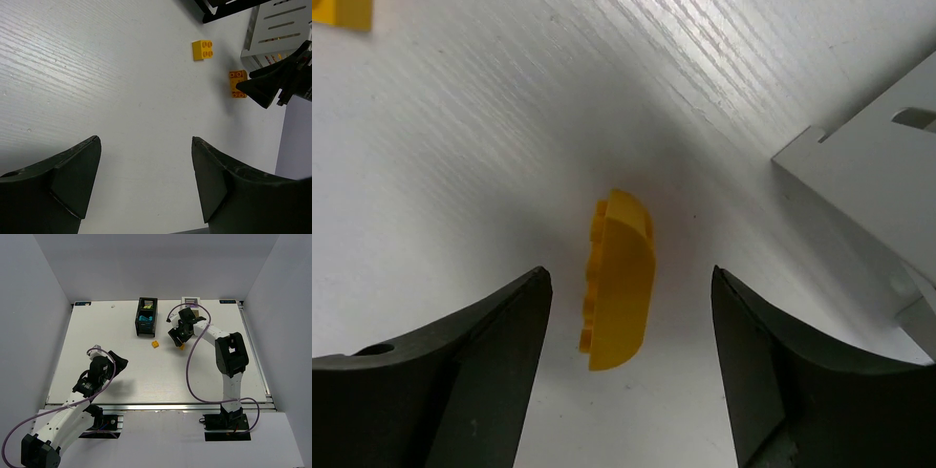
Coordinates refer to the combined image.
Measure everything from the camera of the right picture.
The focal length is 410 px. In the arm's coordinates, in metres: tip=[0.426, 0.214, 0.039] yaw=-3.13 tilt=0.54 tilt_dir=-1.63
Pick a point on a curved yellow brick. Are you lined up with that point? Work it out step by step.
Curved yellow brick: at (621, 289)
Where the gripper would land: (630, 276)
Error right in the picture ≈ -0.003 m
Error up in the picture ≈ -0.001 m
Picture right, in the arm's axes = (cos(yaw), sin(yaw)) = (cos(-3.13), sin(-3.13)) = (-1.000, -0.012)
Picture up, in the arm's axes = (-sin(yaw), cos(yaw)) = (0.012, -1.000)
Move = error right × picture right + error up × picture up = -0.003 × (-1.000, -0.012) + (-0.001) × (0.012, -1.000) = (0.003, 0.001) m
New position = tip + move = (0.426, 0.214) + (0.003, 0.001) = (0.429, 0.215) m
Length of the move = √(0.003² + 0.001²) = 0.003 m
Lined up (within 0.02 m)? 0.003 < 0.02, so yes
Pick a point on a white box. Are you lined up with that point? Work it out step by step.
White box: at (899, 173)
Where the gripper would land: (630, 276)
Error right in the picture ≈ 0.067 m
Error up in the picture ≈ 0.046 m
Picture right, in the arm's axes = (cos(yaw), sin(yaw)) = (cos(-3.13), sin(-3.13)) = (-1.000, -0.012)
Picture up, in the arm's axes = (-sin(yaw), cos(yaw)) = (0.012, -1.000)
Move = error right × picture right + error up × picture up = 0.067 × (-1.000, -0.012) + 0.046 × (0.012, -1.000) = (-0.066, -0.047) m
New position = tip + move = (0.426, 0.214) + (-0.066, -0.047) = (0.360, 0.167) m
Length of the move = √((-0.066)² + (-0.047)²) = 0.081 m
Lined up (within 0.02 m)? 0.081 ≥ 0.02, so no
